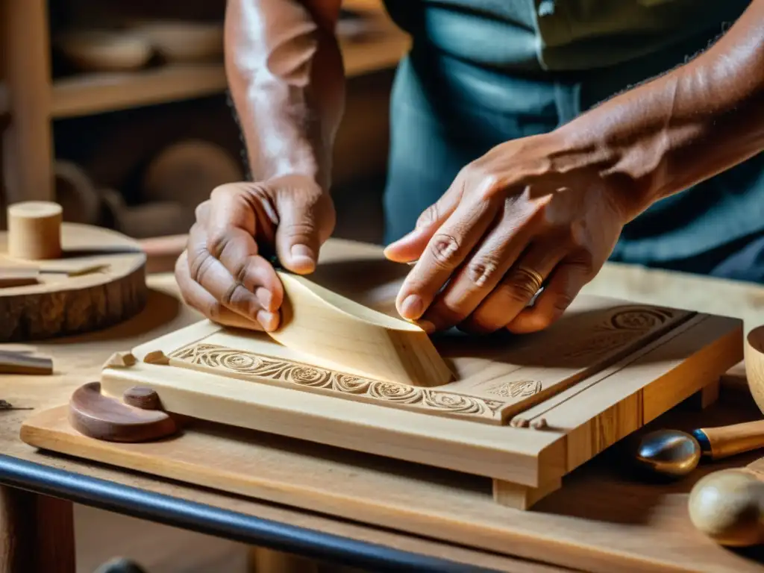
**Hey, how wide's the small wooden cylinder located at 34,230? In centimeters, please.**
4.3 cm.

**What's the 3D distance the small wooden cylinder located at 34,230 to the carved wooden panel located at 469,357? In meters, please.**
0.416 m.

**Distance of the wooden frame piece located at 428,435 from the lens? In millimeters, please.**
1099 mm.

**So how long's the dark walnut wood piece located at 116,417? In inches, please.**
2.9 in.

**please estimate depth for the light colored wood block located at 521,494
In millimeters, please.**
1085 mm.

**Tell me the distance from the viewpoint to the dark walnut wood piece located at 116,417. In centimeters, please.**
117.9 cm.

